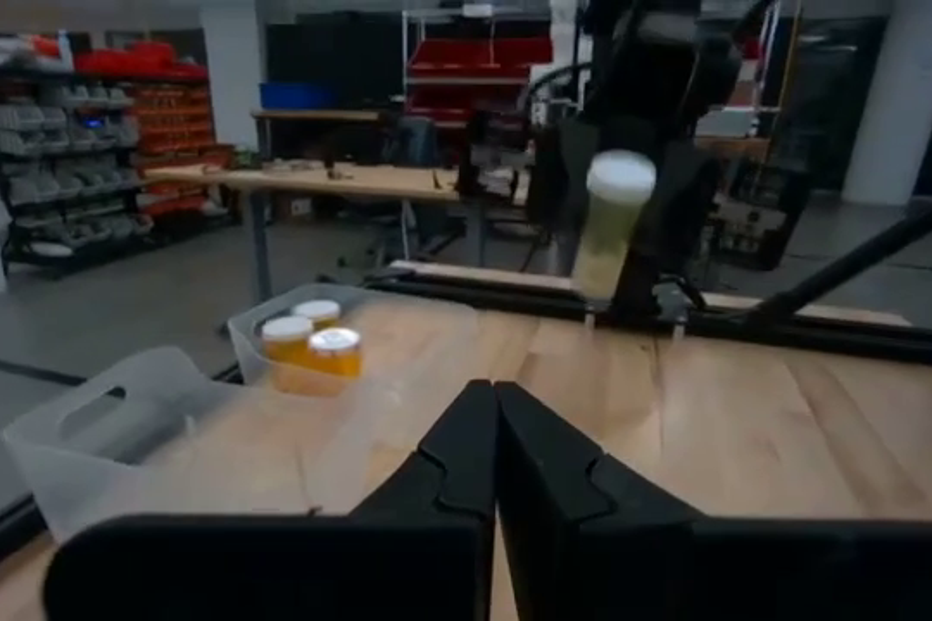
The camera sees the white cap at (623, 171) at a depth of 23.2 centimetres.
The width of the white cap at (623, 171) is 2.7 centimetres.
